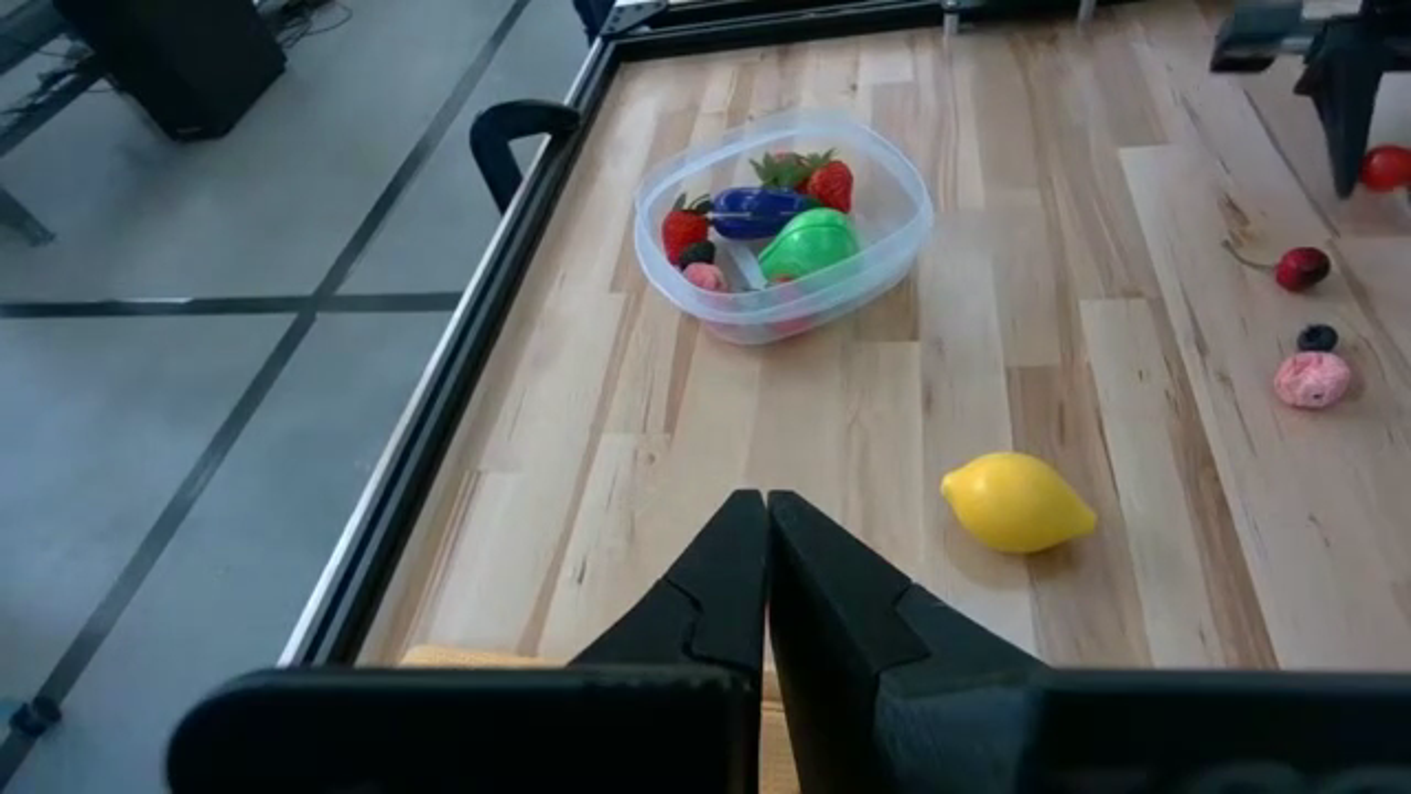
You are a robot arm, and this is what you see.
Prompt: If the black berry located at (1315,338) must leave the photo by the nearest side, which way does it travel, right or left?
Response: Right.

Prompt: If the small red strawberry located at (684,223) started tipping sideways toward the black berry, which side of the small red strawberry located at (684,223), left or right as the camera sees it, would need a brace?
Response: Right.

